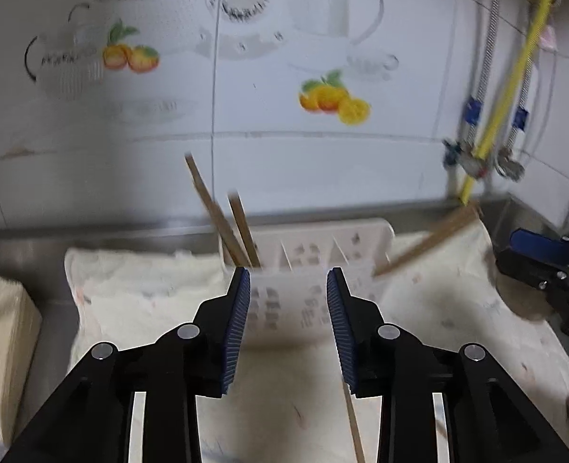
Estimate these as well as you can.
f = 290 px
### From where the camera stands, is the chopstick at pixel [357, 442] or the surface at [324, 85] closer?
The chopstick at pixel [357, 442].

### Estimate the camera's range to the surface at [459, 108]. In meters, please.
0.383 m.

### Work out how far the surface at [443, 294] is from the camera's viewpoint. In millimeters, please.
438 mm.

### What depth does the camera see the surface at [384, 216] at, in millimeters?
432 mm.

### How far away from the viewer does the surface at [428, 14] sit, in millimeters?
280 mm.

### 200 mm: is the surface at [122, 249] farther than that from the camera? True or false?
True.

